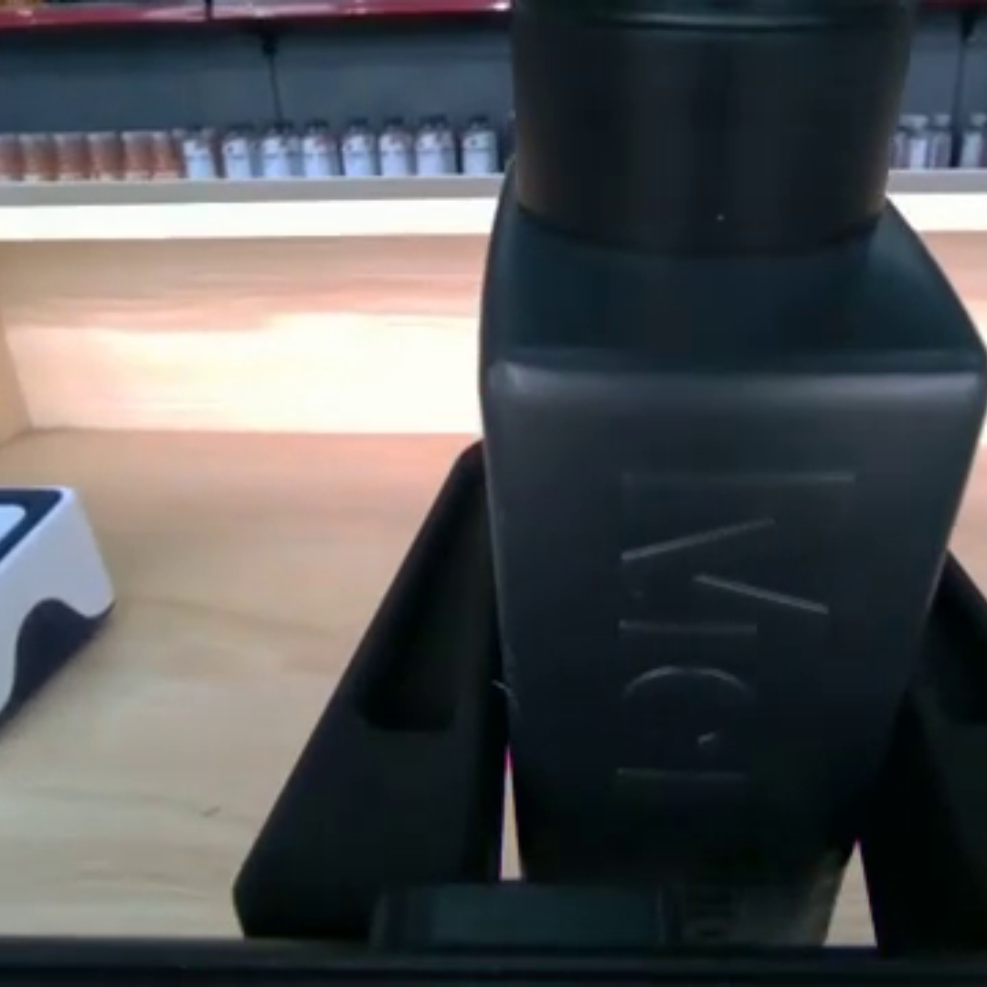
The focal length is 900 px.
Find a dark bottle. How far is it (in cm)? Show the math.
Pixel: (741, 379)
Endpoints: (489, 471), (966, 471)
Size in pixels = 966 − 489 = 477 px
Physical size ≈ 3.4 cm
Distance = focal length × physical size / size in pixels = 900 × 3.4 / 477 = 6.4 cm
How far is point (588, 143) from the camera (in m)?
0.065
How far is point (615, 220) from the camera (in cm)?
6.6
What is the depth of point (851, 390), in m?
0.060
